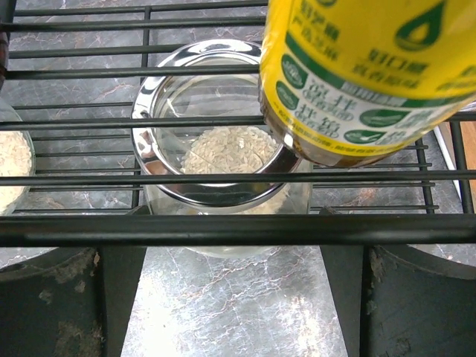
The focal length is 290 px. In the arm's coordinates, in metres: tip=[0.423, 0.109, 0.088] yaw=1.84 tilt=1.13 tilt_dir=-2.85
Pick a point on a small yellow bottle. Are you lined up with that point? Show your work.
Small yellow bottle: pixel (361, 76)
Spot straight below the gripper: (232, 214)
Error right in the picture ≈ 0.027 m
Error up in the picture ≈ 0.009 m
Picture right, in the arm's axes = (cos(yaw), sin(yaw)) = (cos(1.84), sin(1.84)) = (-0.266, 0.964)
Picture up, in the arm's axes = (-sin(yaw), cos(yaw)) = (-0.964, -0.266)
Move = error right × picture right + error up × picture up = 0.027 × (-0.266, 0.964) + 0.009 × (-0.964, -0.266) = (-0.016, 0.024) m
Target = tip + move = (0.423, 0.109) + (-0.016, 0.024) = (0.407, 0.133) m
Distance to move = √((-0.016)² + 0.024²) = 0.029 m
Lined up (within 0.02 m)? 0.029 ≥ 0.02, so no
